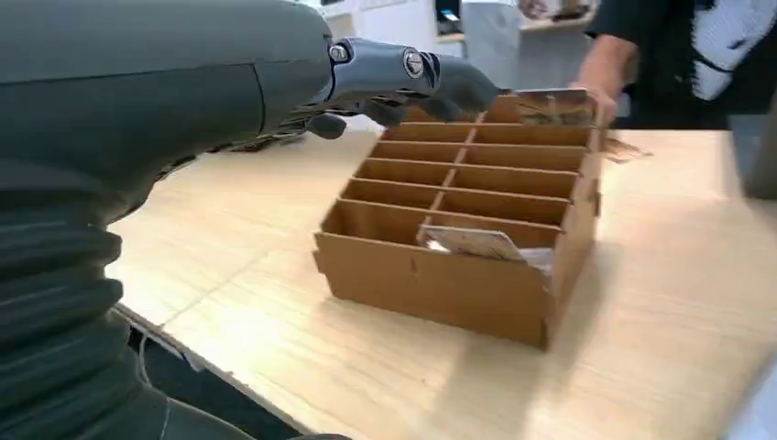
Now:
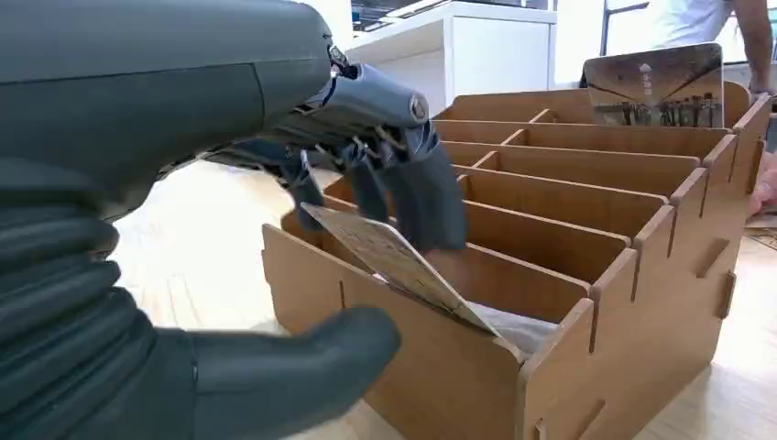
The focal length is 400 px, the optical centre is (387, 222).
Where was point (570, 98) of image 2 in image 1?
[494, 110]
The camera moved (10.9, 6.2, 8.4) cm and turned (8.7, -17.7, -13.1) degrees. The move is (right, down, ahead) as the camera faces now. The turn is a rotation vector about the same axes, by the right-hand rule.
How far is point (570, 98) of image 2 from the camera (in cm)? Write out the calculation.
Match in image 1: (494, 110)
Lens distortion: small
Without the rotation = (494, 110) rotated by (-8.7, 17.7, 13.1) degrees = (657, 207)
Shift in y = 207 - 98 = 109 px
Pixels from centre = 207 - 222 = -15 px
Depth = (focal length × move down - pixels from centre × move ahead) / shift = (400 × 6.2 - (-15) × 8.4) / 109 = (2480 - (-126)) / 109 = 2606 / 109 = 23.9 cm
